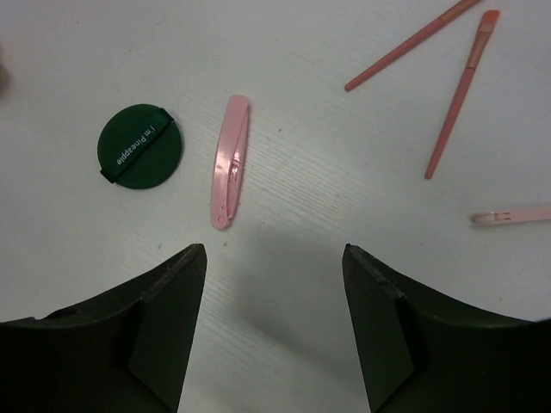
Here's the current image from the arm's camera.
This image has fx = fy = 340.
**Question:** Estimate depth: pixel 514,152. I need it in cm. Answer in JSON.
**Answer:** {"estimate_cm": 18.6}

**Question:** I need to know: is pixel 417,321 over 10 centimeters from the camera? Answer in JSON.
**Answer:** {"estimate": false}

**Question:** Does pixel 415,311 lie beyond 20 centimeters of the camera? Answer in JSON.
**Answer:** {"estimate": false}

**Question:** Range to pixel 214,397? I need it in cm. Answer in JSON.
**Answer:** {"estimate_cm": 18.9}

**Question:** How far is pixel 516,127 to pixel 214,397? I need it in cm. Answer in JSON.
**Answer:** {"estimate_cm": 22.7}

